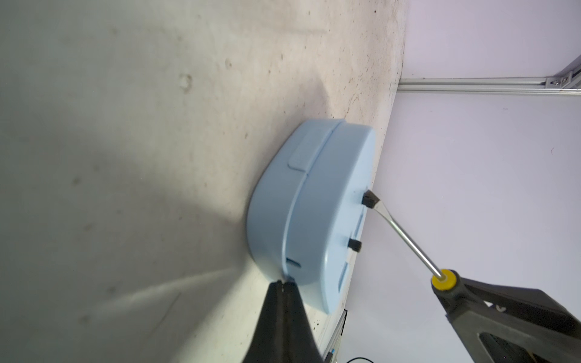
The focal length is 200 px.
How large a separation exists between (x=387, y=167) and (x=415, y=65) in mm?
296

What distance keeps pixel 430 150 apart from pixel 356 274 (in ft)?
1.40

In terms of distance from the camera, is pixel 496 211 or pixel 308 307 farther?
pixel 496 211

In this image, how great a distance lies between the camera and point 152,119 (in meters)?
0.05

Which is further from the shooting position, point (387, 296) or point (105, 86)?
point (387, 296)

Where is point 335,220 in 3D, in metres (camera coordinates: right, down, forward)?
(0.019, 0.015, 0.080)

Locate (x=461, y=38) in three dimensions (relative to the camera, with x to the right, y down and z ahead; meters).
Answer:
(0.424, -0.317, 0.491)

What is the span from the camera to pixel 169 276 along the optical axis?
6.4 centimetres

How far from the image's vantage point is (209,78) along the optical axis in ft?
0.20

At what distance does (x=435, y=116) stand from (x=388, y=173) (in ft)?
0.70

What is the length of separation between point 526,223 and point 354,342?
0.55m

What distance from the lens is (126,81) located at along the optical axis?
0.04 metres

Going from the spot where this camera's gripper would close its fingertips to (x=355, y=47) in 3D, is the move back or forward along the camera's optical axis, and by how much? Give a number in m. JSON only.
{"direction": "forward", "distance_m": 0.082}

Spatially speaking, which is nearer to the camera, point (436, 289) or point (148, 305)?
point (148, 305)

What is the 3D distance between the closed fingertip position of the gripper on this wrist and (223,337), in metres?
0.04

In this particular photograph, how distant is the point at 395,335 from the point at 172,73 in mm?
785

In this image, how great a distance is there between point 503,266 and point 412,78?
0.56m

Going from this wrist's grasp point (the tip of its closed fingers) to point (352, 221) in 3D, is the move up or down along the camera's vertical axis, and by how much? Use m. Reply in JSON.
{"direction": "up", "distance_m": 0.028}

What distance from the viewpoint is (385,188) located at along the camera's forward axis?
654 millimetres

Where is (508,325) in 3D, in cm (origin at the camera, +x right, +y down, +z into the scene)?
(12.9, 7.9, 11.8)

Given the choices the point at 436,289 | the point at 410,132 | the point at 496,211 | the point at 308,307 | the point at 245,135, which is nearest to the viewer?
the point at 245,135

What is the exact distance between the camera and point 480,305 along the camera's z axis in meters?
0.13

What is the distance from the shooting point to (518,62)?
511mm

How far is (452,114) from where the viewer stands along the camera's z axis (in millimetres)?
616

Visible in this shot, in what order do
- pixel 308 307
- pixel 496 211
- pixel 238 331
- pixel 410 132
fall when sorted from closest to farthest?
pixel 238 331 < pixel 308 307 < pixel 496 211 < pixel 410 132

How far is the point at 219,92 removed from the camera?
64 millimetres

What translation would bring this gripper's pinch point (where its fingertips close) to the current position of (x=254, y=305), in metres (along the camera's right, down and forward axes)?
(-0.018, 0.017, 0.021)
